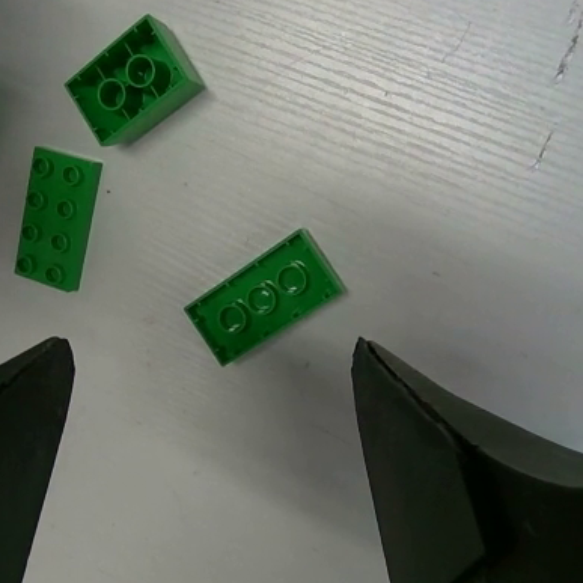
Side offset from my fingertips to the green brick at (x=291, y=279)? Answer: right by 2.9 cm
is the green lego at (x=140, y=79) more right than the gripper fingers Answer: no
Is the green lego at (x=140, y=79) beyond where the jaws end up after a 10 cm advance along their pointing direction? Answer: yes
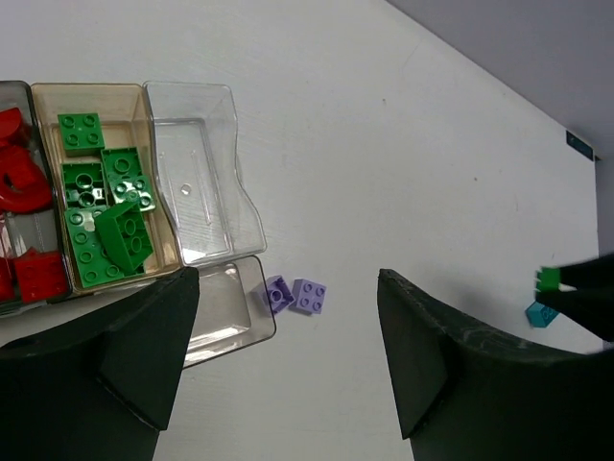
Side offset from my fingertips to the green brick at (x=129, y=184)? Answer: left by 14.3 cm
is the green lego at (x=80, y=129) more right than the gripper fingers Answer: no
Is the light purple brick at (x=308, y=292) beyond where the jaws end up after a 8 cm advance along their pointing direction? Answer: yes
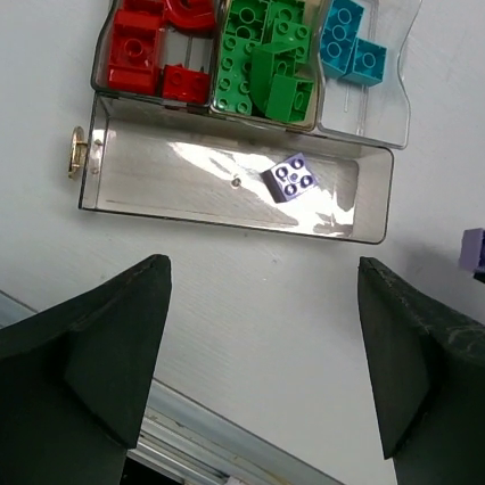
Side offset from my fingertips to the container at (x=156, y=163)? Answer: left by 9.5 cm
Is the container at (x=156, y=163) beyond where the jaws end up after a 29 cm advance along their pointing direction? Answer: no
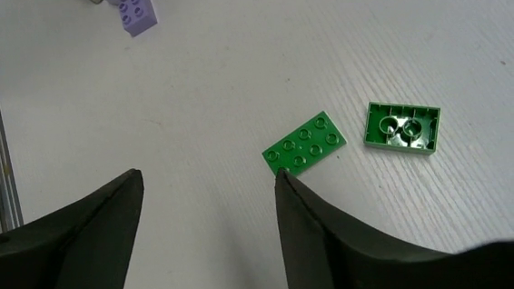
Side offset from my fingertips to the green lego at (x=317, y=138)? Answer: right by 8.2 cm
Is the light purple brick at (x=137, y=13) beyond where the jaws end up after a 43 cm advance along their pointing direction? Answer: no
